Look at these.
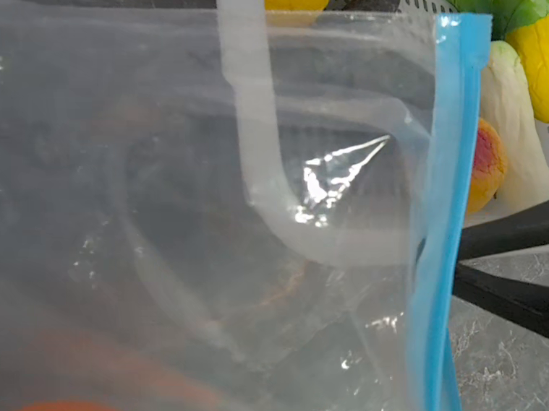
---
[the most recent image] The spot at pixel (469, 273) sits 16.7 cm from the camera.
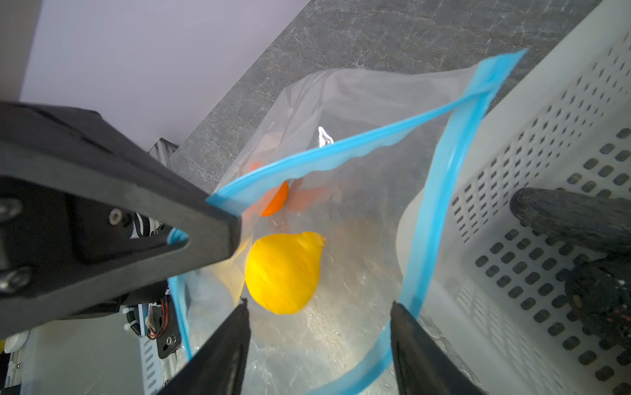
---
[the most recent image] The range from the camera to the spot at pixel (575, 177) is 18.3 cm.
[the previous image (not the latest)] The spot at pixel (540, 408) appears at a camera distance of 34.5 cm.
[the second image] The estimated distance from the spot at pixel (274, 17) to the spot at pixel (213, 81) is 18.2 cm.
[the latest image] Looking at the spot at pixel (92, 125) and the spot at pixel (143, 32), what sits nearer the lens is the spot at pixel (92, 125).
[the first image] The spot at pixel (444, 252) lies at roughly 9.6 cm from the camera.
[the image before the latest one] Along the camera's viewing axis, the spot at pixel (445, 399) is 9.3 cm out.
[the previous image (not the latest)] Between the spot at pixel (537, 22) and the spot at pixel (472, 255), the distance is 29.4 cm.
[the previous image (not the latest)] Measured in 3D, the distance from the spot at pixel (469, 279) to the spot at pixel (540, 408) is 25.8 cm.
